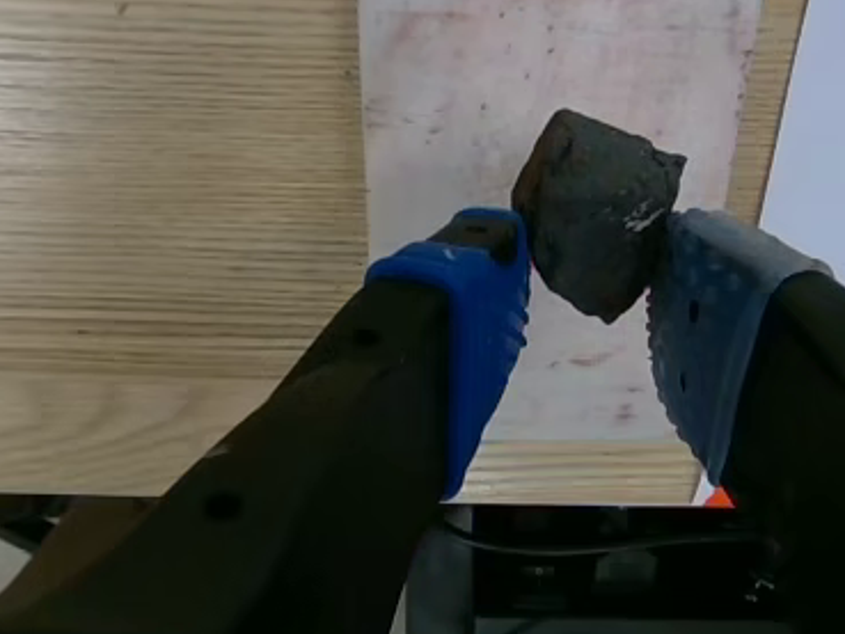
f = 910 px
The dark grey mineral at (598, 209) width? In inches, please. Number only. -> 1.0
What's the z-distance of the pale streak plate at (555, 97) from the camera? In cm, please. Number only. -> 14.2
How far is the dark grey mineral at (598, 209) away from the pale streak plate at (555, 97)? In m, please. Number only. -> 0.021
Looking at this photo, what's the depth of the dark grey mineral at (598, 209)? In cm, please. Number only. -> 13.2
